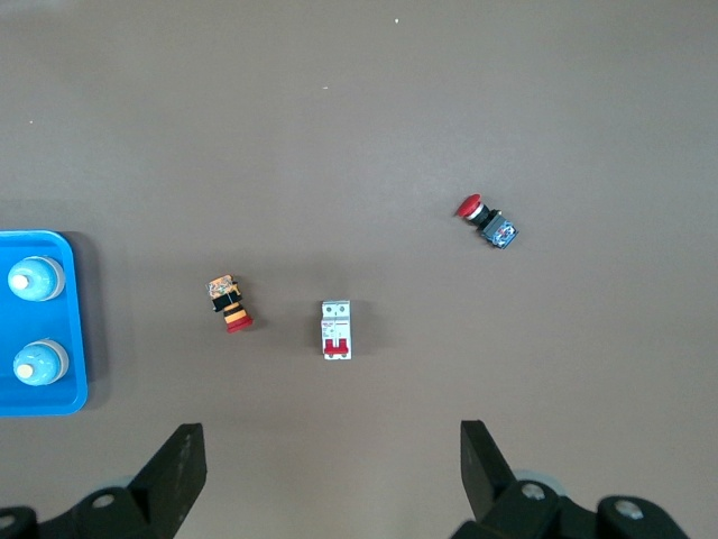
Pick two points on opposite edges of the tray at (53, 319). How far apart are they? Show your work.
Physical size ≈ 26.2 cm
Opposite edges: (43, 230), (43, 414)
Apparent size = 414 - 230 = 184 px
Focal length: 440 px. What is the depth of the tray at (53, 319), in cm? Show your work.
Depth = focal length * physical size / apparent size = 440 * 26.2 / 184 = 62.7 cm
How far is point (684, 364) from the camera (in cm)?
62.8
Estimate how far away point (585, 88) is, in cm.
57.7
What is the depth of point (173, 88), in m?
0.583
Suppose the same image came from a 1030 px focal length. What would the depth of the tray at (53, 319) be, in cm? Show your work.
Depth = focal length * physical size / apparent size = 1030 * 26.2 / 184 = 146.7 cm
